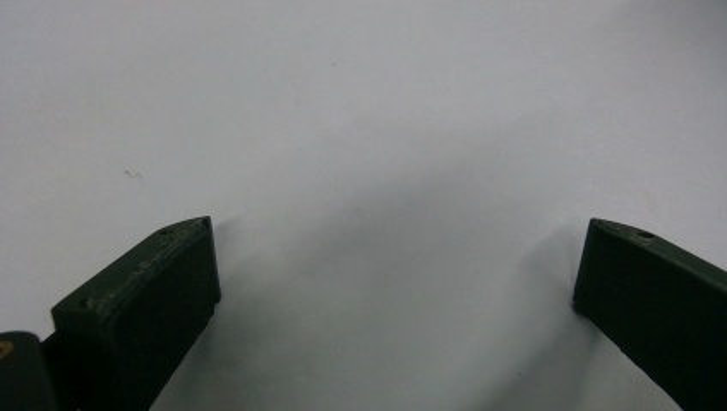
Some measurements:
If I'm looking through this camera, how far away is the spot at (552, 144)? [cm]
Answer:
12.0 cm or so.
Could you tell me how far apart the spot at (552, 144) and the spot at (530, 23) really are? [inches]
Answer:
Roughly 2.3 in in a straight line.
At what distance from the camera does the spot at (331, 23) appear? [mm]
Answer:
I'd estimate 146 mm.
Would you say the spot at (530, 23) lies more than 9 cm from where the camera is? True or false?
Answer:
true
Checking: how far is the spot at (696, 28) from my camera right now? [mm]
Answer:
Maybe 142 mm.
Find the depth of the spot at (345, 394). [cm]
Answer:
It's about 9.0 cm away.
